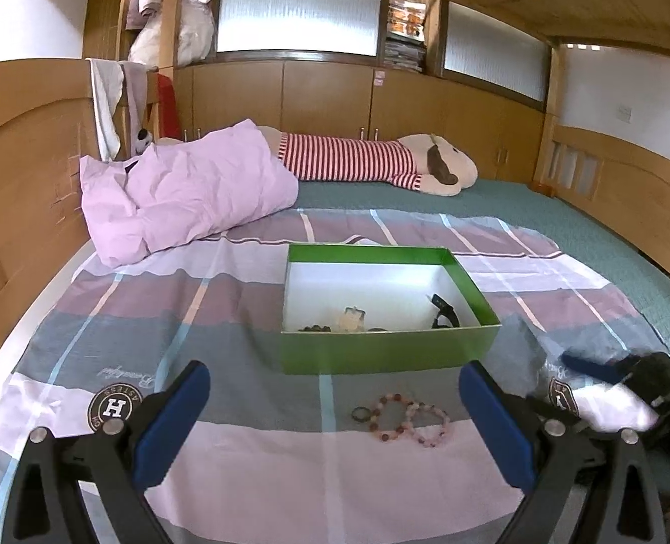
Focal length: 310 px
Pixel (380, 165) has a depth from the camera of 1075 millimetres.
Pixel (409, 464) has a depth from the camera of 258 millimetres.
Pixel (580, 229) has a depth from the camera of 959 millimetres.
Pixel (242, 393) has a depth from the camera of 320 millimetres.
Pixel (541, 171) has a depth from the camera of 1409 millimetres.
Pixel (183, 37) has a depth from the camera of 842 millimetres.
